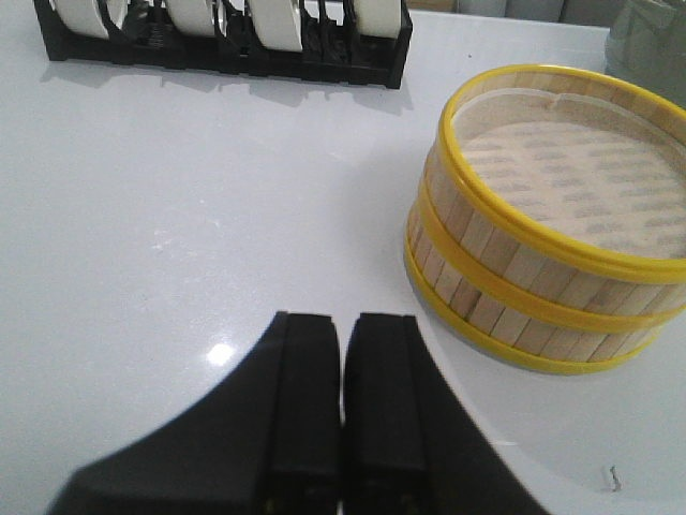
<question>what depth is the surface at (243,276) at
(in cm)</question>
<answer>42 cm</answer>
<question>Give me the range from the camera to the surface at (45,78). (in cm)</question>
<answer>57 cm</answer>
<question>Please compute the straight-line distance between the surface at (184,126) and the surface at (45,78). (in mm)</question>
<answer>167 mm</answer>
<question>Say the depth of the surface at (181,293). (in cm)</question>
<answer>40 cm</answer>
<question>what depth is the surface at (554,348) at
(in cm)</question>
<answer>37 cm</answer>
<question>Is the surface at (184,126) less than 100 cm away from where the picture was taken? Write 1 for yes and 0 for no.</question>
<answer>1</answer>
